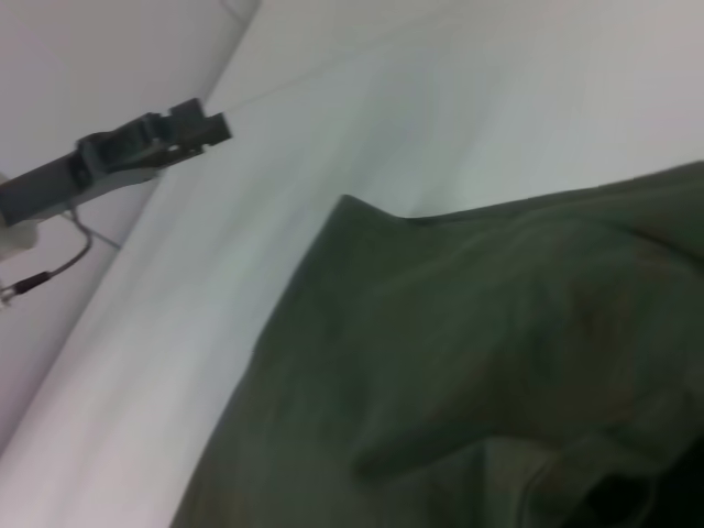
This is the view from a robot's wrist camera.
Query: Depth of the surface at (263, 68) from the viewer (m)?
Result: about 0.844 metres
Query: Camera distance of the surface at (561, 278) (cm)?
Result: about 25.0 centimetres
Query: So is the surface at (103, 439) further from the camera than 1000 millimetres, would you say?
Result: no
